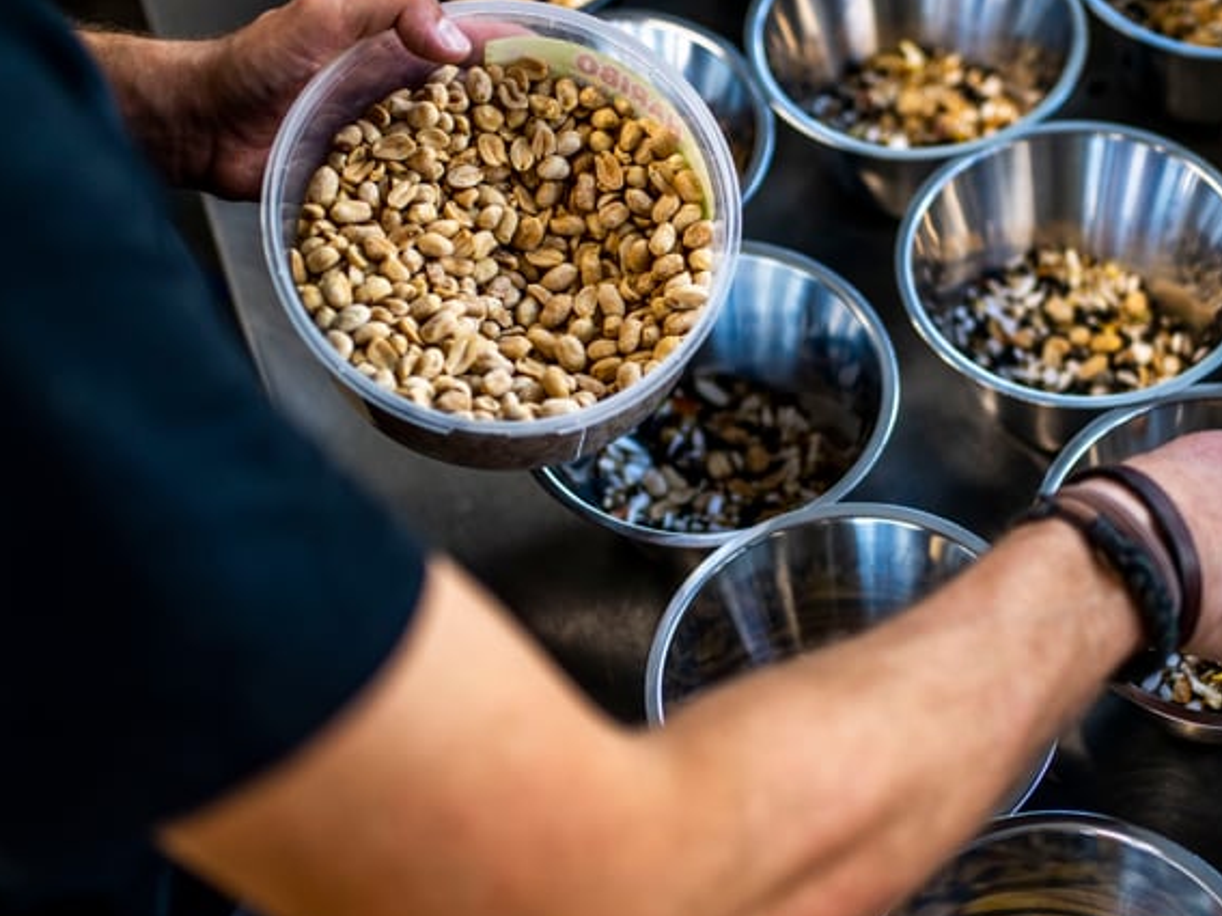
object width the bowl filled with seeds at <501, 236> (cm):
17
